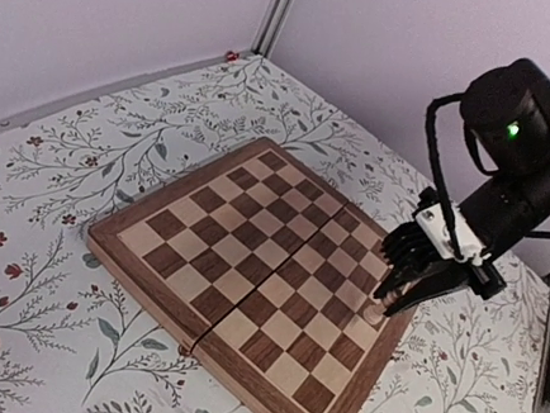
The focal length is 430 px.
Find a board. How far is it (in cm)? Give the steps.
Position in the image: (247, 256)
Endpoints: (169, 185), (378, 375)
Size in pixels = √((378 - 169)² + (375 - 185)²) = 282 px
Physical size ≈ 28.3 cm
Depth = focal length · physical size / size in pixels = 430 · 28.3 / 282 = 43.2 cm
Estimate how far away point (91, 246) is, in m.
0.38
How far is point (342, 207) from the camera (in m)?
0.53
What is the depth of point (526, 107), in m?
0.24
